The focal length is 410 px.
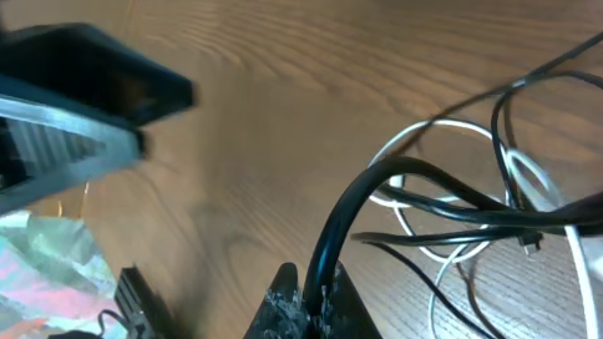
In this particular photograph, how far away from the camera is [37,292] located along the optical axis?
998mm

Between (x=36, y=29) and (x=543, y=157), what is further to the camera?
(x=543, y=157)

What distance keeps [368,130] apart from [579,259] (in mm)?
191

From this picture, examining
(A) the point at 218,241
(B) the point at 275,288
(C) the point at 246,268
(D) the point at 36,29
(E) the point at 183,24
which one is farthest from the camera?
(E) the point at 183,24

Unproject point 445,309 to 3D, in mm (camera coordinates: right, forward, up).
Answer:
(106, 301, -104)

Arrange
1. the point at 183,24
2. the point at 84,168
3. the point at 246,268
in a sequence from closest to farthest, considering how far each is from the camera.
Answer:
1. the point at 84,168
2. the point at 246,268
3. the point at 183,24

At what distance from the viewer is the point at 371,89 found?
0.373m

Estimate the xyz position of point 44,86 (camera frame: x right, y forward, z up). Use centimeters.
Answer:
(-12.8, 19.8, 4.1)

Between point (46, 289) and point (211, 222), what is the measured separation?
0.729m

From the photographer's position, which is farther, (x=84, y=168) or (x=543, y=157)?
(x=543, y=157)

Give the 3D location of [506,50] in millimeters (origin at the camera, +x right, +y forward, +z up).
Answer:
(148, 288, 86)

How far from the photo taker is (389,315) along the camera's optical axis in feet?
1.097

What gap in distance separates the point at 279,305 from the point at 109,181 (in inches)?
34.55

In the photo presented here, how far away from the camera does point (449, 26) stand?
323 millimetres

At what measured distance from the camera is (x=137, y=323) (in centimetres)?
60.4

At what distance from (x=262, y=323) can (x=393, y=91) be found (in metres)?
0.315

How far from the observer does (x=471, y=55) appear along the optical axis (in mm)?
307

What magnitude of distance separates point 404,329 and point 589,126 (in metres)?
0.196

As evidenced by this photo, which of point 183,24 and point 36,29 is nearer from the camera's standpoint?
point 36,29

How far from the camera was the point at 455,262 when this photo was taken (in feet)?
0.982

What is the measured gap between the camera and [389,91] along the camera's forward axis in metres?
0.359

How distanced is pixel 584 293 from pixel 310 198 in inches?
9.43

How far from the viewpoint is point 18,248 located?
93.7 cm
